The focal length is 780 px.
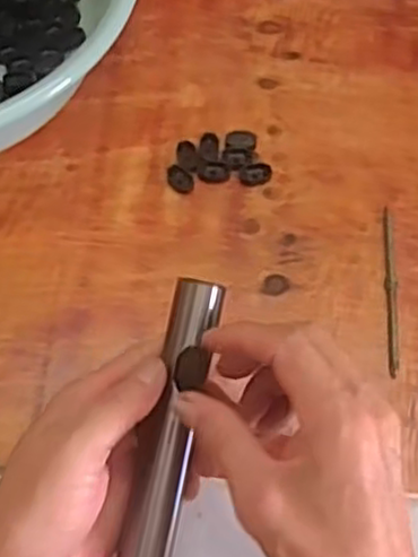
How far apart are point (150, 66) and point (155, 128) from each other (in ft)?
0.188

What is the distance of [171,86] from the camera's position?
56.1 cm

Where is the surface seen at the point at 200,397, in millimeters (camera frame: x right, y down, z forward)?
(-4, 53, 368)

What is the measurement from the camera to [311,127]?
1.811 feet

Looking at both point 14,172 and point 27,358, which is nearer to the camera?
point 27,358

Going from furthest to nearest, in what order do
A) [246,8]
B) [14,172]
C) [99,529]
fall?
1. [246,8]
2. [14,172]
3. [99,529]

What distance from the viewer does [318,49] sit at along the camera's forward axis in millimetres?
582

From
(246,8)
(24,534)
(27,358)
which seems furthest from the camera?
(246,8)

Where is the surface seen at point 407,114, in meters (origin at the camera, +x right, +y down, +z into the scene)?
(0.143, -0.118, 0.555)

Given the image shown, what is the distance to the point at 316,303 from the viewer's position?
0.496 meters

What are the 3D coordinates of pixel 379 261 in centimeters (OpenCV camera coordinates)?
(11.0, -1.2, 51.0)

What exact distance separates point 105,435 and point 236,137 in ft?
0.834

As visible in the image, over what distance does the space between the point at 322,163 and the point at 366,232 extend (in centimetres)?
5.9

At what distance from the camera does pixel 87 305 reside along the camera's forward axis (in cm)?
49.3

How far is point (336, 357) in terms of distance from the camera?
0.364 meters

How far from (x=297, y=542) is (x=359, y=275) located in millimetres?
209

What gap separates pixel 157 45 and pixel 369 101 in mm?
164

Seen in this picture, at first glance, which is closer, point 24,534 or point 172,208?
point 24,534

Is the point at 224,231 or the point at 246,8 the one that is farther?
the point at 246,8

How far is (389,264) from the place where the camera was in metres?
0.508

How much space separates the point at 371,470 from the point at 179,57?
1.155 feet

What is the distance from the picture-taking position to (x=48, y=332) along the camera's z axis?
485 millimetres

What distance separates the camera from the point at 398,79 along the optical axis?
56.9 centimetres
